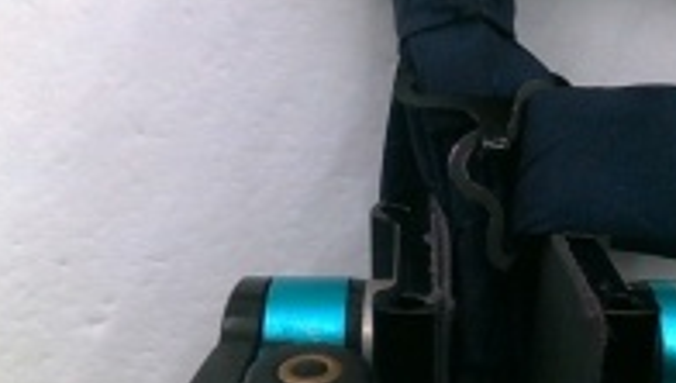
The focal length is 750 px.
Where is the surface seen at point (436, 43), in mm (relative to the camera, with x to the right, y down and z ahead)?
(12, -18, 89)

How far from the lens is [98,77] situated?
12.3 centimetres

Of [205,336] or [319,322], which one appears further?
[205,336]

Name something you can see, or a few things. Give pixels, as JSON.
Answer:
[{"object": "small black hook clasp", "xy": [474, 156]}]

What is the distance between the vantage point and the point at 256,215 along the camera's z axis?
117mm

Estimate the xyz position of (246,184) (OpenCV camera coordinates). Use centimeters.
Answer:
(-1.4, -0.1, 11.8)

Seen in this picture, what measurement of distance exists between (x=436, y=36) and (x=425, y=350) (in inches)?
1.49

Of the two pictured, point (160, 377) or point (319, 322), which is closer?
point (319, 322)

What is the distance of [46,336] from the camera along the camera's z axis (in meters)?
0.120

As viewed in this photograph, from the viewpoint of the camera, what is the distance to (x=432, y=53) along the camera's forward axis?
0.089 m

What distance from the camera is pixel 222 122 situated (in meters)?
0.119

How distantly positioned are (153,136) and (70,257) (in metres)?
0.023

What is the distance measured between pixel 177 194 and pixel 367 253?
3.1cm

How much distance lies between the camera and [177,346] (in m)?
0.117

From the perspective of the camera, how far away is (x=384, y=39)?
0.117 meters

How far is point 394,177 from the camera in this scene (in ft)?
0.345
